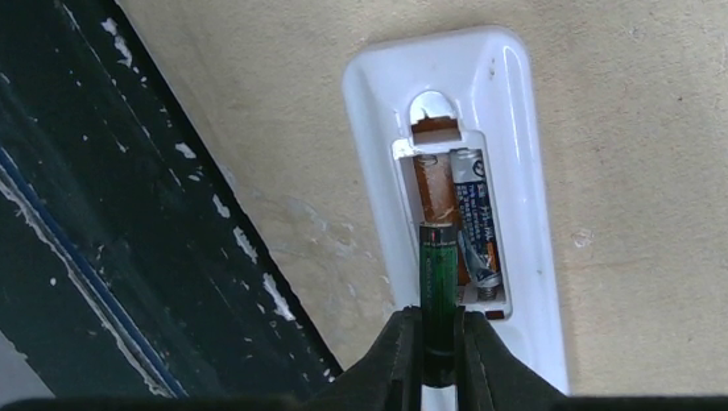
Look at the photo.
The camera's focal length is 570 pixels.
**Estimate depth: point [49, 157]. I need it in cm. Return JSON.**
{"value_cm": 20.0}

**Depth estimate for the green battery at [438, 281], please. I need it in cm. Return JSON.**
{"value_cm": 13.1}

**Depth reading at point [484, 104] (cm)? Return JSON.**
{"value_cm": 13.7}

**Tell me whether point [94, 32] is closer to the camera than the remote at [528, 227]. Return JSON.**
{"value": false}

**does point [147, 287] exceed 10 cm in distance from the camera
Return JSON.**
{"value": true}

